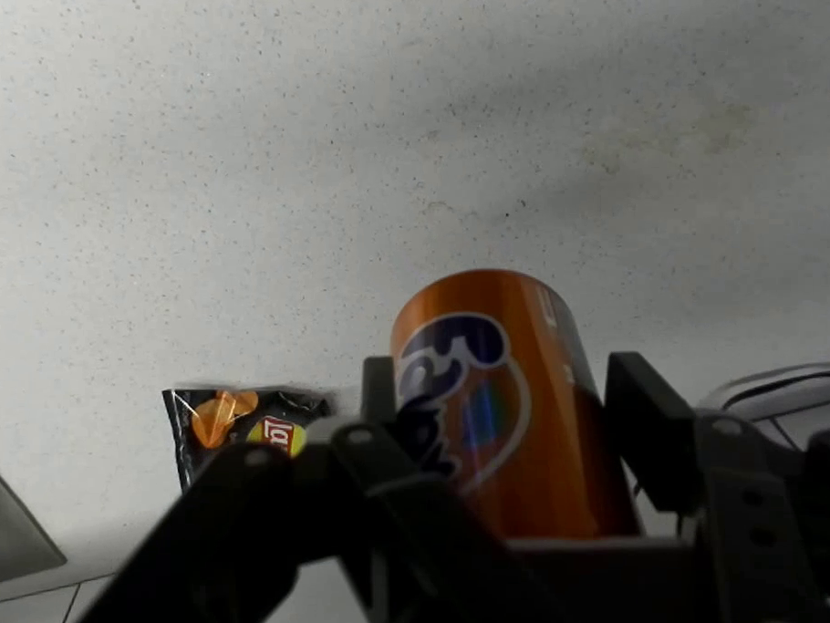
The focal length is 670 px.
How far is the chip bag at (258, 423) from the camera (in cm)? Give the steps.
Real size ≈ 15.2 cm
Endpoints: (174, 440), (329, 409)
Apparent size = sqrt((329 - 174)^2 + (440 - 409)^2) = 158 px
Depth = focal length * real size / apparent size = 670 * 15.2 / 158 = 64.5 cm
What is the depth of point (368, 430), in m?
0.125
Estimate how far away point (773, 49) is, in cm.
50.1
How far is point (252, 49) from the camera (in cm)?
49.3
